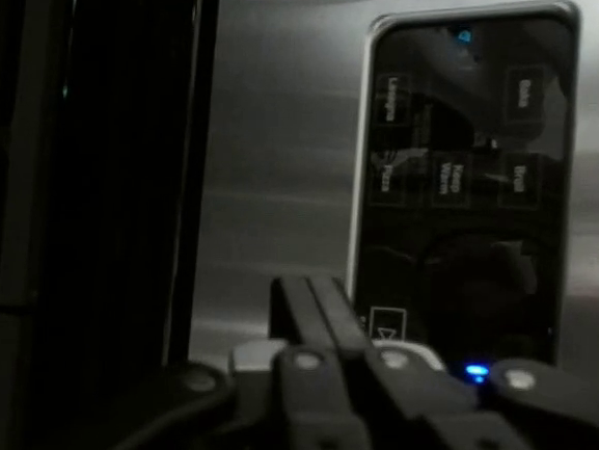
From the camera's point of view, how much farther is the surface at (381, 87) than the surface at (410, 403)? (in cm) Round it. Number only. 17
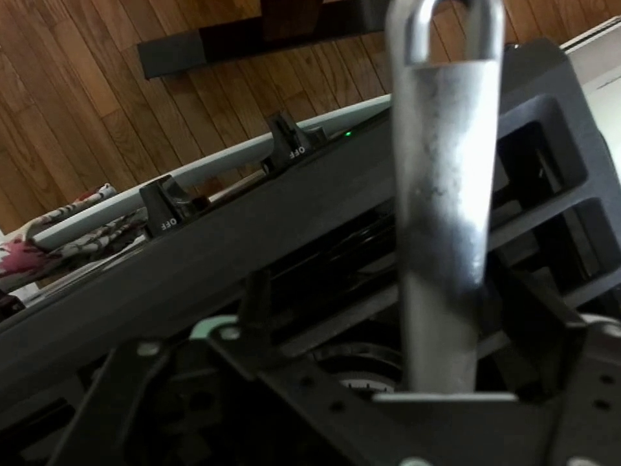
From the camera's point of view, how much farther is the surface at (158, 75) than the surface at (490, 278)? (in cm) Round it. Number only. 71
